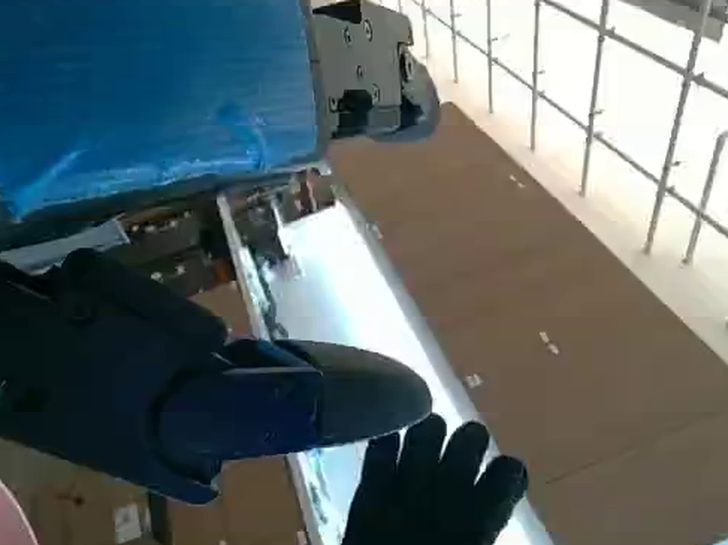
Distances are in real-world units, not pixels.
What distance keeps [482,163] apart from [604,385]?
1499 mm

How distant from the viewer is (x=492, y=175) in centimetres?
309.3

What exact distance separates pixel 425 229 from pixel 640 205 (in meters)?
1.230

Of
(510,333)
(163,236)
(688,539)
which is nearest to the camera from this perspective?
(688,539)

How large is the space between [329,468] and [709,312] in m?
1.787

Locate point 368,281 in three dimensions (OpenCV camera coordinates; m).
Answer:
(0.019, 0.048, 3.156)

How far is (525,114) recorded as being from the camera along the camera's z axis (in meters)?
3.994

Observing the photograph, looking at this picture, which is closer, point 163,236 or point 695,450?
point 695,450

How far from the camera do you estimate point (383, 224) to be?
116.30 inches

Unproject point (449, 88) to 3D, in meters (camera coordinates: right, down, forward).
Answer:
(0.648, -1.412, 4.546)

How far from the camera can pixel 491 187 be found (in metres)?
3.021

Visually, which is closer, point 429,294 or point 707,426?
point 707,426

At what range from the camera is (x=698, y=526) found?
5.561 ft

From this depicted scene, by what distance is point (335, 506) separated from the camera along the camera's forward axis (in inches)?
89.28

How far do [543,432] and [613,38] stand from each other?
218.8 cm

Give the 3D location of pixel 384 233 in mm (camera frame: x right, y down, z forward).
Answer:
(99, -191, 2902)

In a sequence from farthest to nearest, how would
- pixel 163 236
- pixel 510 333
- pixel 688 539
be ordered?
pixel 163 236 > pixel 510 333 > pixel 688 539

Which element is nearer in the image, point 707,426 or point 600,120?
point 707,426

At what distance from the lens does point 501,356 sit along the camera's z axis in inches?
88.44

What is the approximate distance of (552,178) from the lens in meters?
3.571

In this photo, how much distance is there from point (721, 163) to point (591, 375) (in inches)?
53.90

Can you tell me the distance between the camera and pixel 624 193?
3.314 metres

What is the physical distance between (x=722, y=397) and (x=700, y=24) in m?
1.628
